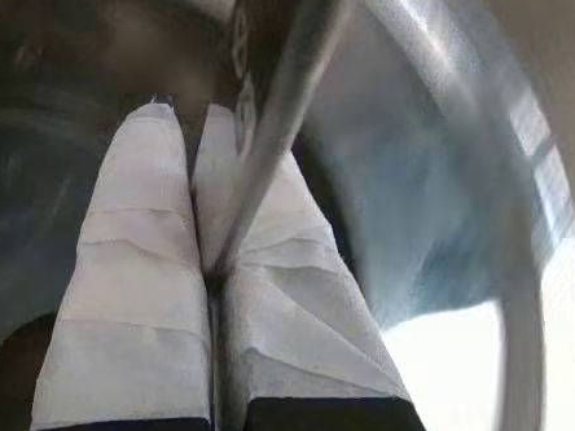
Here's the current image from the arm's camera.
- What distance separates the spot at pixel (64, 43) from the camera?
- Looks like 7.5 inches.
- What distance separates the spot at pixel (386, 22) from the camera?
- Looks like 8.6 inches.
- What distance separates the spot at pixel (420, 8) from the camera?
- Looks like 8.6 inches.
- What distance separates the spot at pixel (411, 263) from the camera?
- Looks like 8.5 inches.
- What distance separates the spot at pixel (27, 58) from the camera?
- Looks like 7.4 inches.
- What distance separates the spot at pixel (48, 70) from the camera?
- Looks like 7.5 inches.
